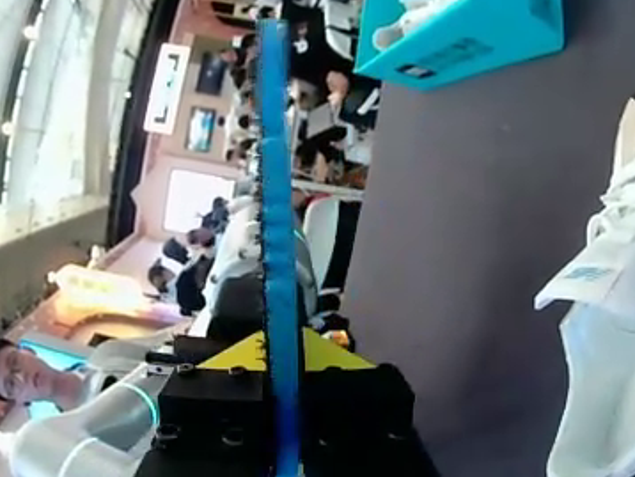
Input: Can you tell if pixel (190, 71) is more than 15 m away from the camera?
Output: Nope.
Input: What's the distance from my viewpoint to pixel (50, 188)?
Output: Estimated at 5.17 m.
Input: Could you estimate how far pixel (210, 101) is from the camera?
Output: 6.10 m or so.
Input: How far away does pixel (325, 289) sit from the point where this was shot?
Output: 1.60 m.
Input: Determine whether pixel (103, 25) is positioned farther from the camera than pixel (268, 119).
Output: Yep.
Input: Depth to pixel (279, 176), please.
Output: That's 0.09 m.
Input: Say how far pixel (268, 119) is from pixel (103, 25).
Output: Around 6.99 m, point to point.
